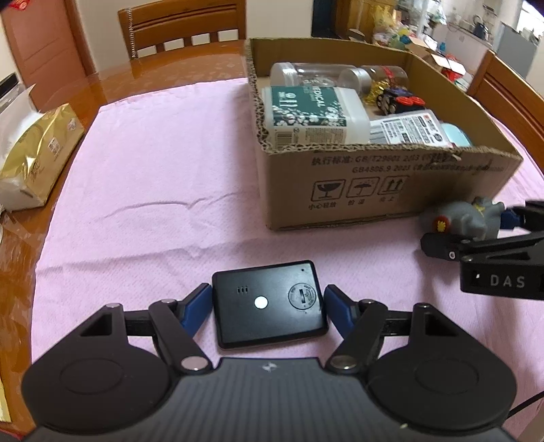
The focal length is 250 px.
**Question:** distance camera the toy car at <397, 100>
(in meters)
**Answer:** 0.218 meters

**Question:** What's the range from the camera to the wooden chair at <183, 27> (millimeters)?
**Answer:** 540 millimeters

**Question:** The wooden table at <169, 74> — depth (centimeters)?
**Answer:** 34.7 centimeters

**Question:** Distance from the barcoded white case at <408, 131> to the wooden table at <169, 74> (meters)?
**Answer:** 0.374 meters

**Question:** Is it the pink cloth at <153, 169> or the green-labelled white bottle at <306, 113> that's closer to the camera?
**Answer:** the green-labelled white bottle

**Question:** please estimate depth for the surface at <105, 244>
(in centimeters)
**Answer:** 17.8 centimeters

